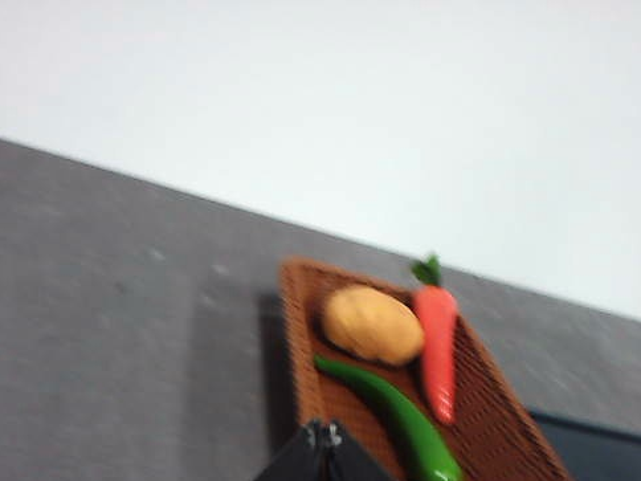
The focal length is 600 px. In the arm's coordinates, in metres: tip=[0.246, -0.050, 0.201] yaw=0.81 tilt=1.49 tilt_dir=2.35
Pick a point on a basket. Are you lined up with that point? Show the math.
Basket: pixel (302, 345)
Spot straight below the gripper: below the picture
Offset right in the picture: about 0.030 m
Offset up in the picture: about 0.266 m
Picture right, in the arm's axes = (cos(yaw), sin(yaw)) = (cos(0.81), sin(0.81)) = (0.689, 0.724)
Picture up, in the arm's axes = (-sin(yaw), cos(yaw)) = (-0.724, 0.689)
Move = offset right * picture right + offset up * picture up = 0.030 * (0.689, 0.724) + 0.266 * (-0.724, 0.689) = (-0.172, 0.205) m
Goal = tip + move = (0.246, -0.050) + (-0.172, 0.205) = (0.074, 0.155) m
Distance to move = sqrt((-0.172)^2 + 0.205^2) = 0.268 m
Lined up (within 0.02 m)? 0.268 >= 0.02, so no
